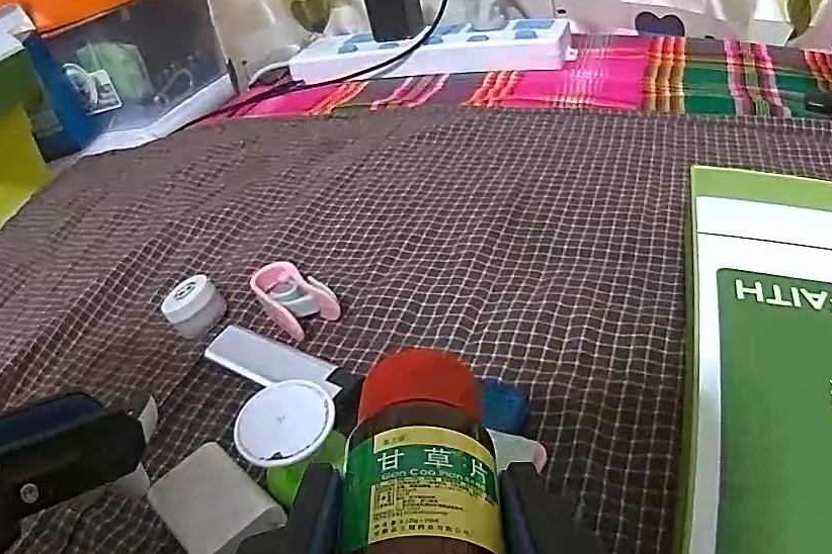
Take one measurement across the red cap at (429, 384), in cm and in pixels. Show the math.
Real size ≈ 2.4 cm
Opposite edges: (362, 385), (476, 384)
Apparent size = √((476 - 362)² + (385 - 384)²) = 114 px
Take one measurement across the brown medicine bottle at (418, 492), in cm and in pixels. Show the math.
Real size ≈ 2.7 cm
Opposite edges: (343, 492), (498, 492)
Apparent size = 498 - 343 = 155 px
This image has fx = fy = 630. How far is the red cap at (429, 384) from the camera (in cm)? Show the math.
Distance = focal length × real size / apparent size = 630 × 2.4 / 114 = 13.3 cm
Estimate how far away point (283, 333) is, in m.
0.271
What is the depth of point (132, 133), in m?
0.592
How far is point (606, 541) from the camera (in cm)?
16.8
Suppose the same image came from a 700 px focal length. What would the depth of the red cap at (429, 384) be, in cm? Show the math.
Distance = focal length × real size / apparent size = 700 × 2.4 / 114 = 14.7 cm
